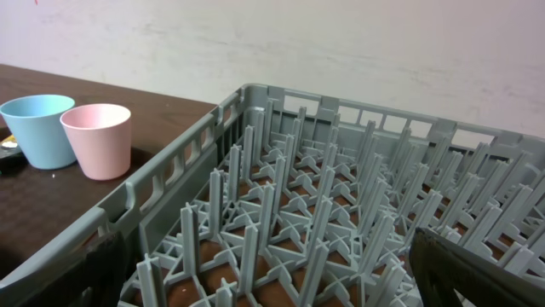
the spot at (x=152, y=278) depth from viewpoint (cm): 18.6
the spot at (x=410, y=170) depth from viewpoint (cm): 40.4
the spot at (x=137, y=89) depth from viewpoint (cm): 67.9
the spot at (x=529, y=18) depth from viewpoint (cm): 46.0
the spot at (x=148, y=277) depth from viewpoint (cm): 18.5
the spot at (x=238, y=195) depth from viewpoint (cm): 34.7
